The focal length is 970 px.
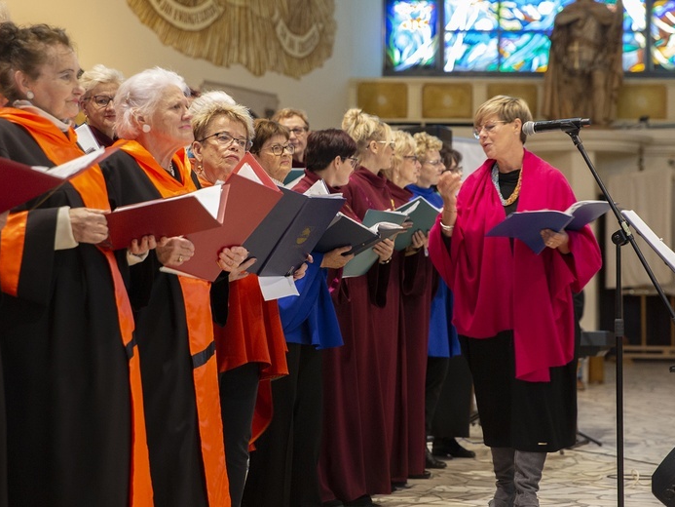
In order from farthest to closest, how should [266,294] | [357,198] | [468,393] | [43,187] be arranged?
[468,393]
[357,198]
[266,294]
[43,187]

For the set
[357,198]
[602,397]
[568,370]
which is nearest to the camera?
[568,370]

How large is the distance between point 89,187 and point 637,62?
11.3m

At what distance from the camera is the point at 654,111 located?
40.5ft

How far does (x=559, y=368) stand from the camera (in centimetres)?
404

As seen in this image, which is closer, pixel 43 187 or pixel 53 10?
pixel 43 187

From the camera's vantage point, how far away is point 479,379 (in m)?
4.17

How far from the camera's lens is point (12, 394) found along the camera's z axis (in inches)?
101

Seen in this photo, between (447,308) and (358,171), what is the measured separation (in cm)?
125

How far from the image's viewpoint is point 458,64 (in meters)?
13.0

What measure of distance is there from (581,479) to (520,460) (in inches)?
62.6

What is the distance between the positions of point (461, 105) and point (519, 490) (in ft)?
29.3

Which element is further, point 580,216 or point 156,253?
point 580,216

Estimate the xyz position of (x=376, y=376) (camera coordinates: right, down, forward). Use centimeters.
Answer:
(19, 60, 471)

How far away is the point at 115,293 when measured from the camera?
2.72 metres

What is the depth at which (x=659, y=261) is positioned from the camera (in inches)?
437

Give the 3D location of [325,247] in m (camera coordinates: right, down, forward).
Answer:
(-0.05, -0.03, 3.94)

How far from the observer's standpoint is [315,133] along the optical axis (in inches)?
178

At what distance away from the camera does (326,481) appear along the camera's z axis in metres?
4.48

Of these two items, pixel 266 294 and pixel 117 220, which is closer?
pixel 117 220

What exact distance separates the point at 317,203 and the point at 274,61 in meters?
7.31

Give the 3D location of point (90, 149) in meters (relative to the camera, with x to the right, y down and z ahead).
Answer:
(-0.78, -0.33, 3.04)

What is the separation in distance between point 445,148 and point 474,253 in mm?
2335
